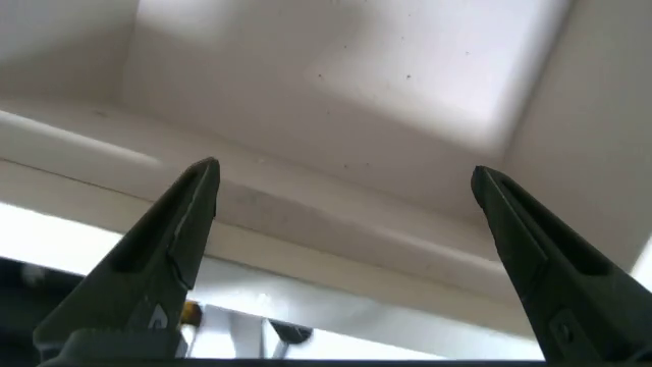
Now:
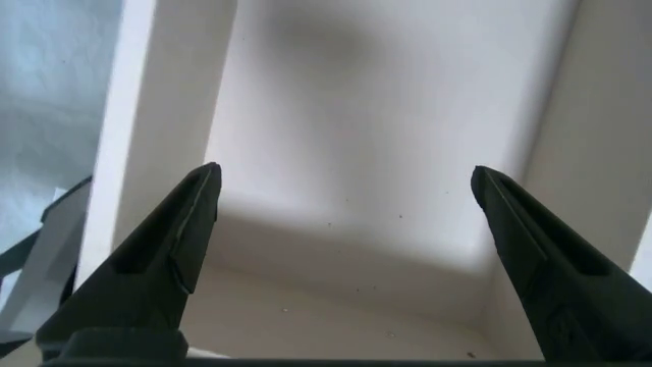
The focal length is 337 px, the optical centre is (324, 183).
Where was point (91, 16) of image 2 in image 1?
out of view
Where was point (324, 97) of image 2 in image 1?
[284, 34]
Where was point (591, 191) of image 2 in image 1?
[583, 182]
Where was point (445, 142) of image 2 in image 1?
[422, 109]
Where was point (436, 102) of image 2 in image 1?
[418, 60]
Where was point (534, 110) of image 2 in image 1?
[522, 84]
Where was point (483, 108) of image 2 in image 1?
[470, 74]
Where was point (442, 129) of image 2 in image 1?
[421, 94]
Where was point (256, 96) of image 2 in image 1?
[194, 20]
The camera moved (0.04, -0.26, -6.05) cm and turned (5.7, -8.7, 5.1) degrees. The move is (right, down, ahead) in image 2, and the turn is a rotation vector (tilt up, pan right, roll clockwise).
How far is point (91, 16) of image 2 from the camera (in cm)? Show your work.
Match in image 1: out of view, so can't triangulate
Estimated depth ≈ 69.0 cm
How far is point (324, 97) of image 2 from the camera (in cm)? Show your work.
Match in image 1: (284, 34)
Lens distortion: small
Without the rotation = (284, 34) rotated by (-5.7, 8.7, -5.1) degrees = (325, 75)
Disparity in y = 75 − 97 = -22 px
Pixels from centre = 75 − 183 = -108 px
Depth = (focal length × move down − pixels from centre × move ahead) ÷ disparity = (337 × (-0.26) − (-108) × (-6.05)) ÷ (-22) = (-87.62 − 653.4) ÷ (-22) = -741.02 ÷ (-22) = 33.7 cm
